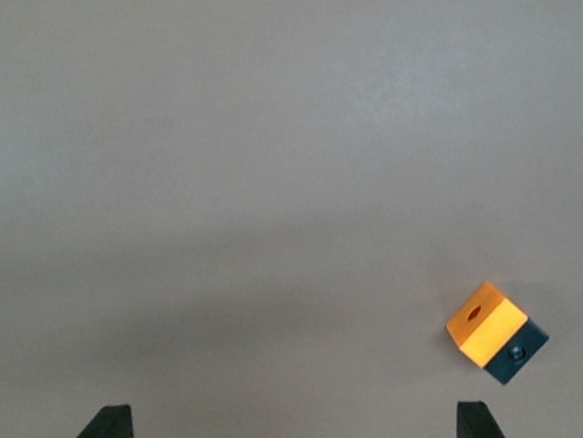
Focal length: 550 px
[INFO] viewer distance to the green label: no green label in this image
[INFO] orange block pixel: (488,323)
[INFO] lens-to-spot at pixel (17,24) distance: 0.628 m
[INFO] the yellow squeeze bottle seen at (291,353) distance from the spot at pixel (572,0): no yellow squeeze bottle in view
